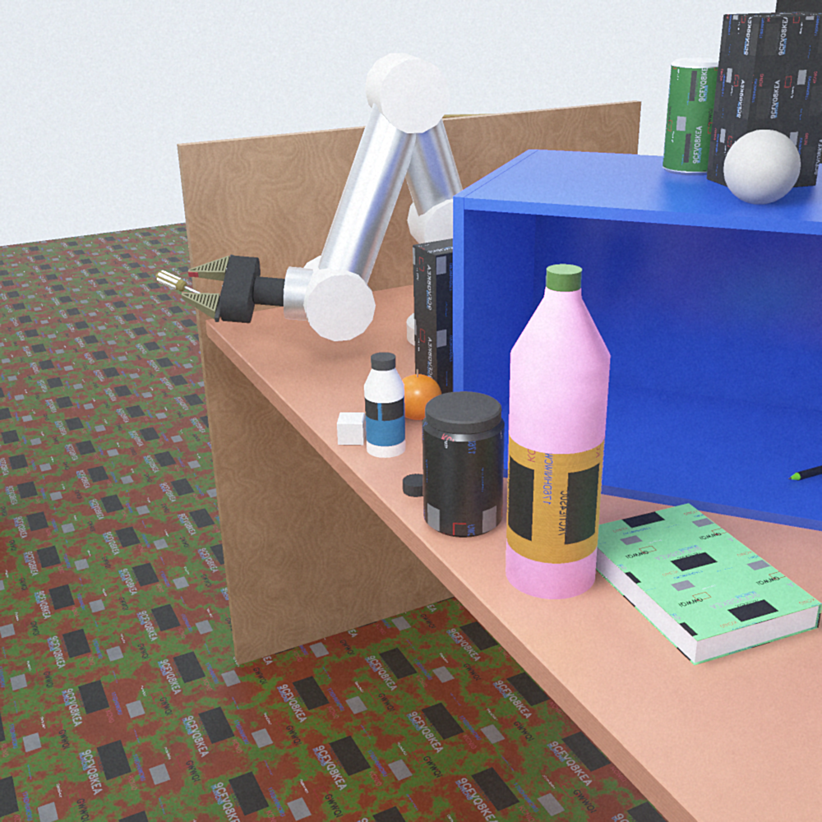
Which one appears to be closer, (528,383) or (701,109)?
(528,383)

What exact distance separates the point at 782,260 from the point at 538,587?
57.4 centimetres

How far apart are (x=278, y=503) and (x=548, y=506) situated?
1076 mm

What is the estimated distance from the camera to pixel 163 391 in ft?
10.806

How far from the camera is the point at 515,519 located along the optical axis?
3.068 ft

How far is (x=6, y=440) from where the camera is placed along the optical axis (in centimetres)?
297.9

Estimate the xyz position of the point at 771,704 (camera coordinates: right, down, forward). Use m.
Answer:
(0.293, 0.238, 0.809)

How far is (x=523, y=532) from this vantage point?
931mm

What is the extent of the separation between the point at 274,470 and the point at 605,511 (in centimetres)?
91.5

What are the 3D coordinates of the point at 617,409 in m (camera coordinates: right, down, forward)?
(0.272, -0.002, 1.308)

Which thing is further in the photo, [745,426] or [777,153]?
[745,426]

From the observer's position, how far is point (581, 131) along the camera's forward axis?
1915mm

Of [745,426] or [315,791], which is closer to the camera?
[745,426]

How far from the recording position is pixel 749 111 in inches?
40.05

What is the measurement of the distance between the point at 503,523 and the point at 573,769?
845mm

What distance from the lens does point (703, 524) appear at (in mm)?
1013

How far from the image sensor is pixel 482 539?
1046 millimetres

